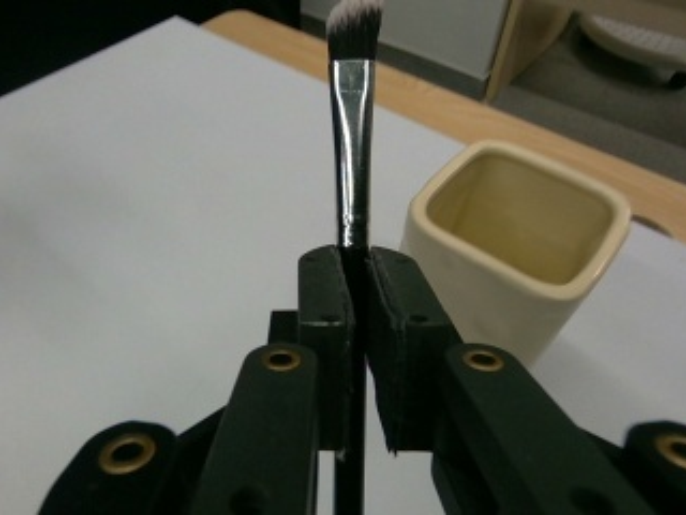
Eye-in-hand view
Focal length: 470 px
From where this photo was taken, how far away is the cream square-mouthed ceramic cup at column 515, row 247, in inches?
10.6 inches
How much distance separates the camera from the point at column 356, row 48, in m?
0.085 meters
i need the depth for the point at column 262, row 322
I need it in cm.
29.0 centimeters
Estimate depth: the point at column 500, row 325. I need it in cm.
20.0 centimeters
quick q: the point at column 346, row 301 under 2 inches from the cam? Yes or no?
no
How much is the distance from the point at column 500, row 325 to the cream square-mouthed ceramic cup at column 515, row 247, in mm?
83 millimeters
